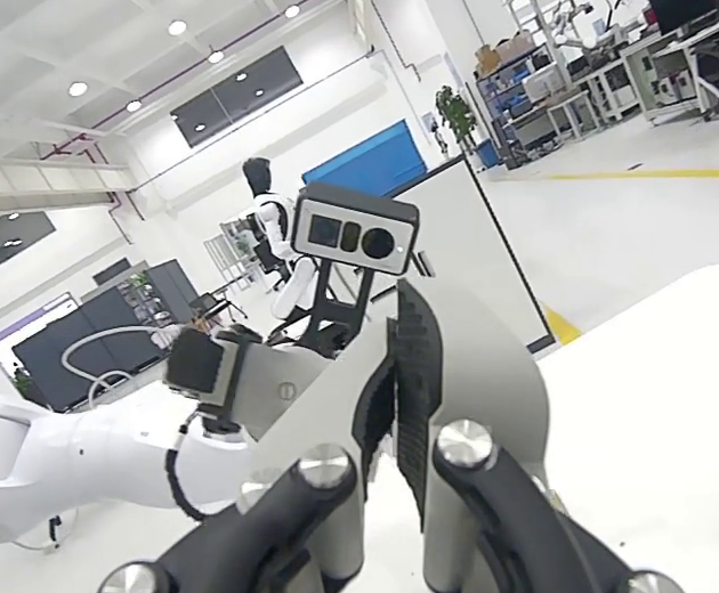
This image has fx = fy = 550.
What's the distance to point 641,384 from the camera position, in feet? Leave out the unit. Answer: 1.6
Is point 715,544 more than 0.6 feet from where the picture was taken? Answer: Yes.
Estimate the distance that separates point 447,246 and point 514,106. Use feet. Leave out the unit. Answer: 15.1
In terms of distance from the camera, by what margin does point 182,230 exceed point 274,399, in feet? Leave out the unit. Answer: 21.6
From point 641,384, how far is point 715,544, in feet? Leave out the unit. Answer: 0.7
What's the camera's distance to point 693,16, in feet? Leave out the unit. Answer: 15.1
